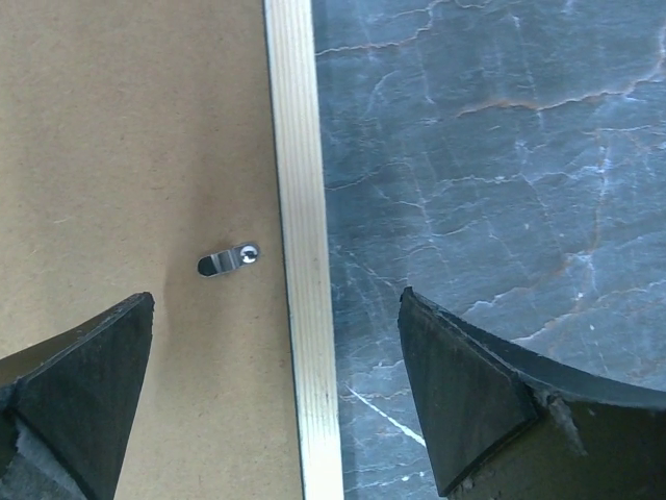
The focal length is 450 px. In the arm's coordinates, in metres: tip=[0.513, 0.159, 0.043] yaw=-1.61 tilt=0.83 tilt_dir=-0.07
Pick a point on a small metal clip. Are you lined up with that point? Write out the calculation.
Small metal clip: pixel (215, 265)
Spot straight below the gripper: (273, 291)
Gap right in the image ≈ -0.021 m
Gap up in the image ≈ 0.011 m
Image right, in the arm's axes = (cos(yaw), sin(yaw)) = (cos(-1.61), sin(-1.61)) = (-0.039, -0.999)
Image up, in the arm's axes = (-sin(yaw), cos(yaw)) = (0.999, -0.039)
Move = gap right × image right + gap up × image up = -0.021 × (-0.039, -0.999) + 0.011 × (0.999, -0.039) = (0.012, 0.021) m
Goal = tip + move = (0.513, 0.159) + (0.012, 0.021) = (0.525, 0.180) m
Length of the move = √(0.012² + 0.021²) = 0.024 m
Lined up (within 0.02 m)? 0.024 ≥ 0.02, so no
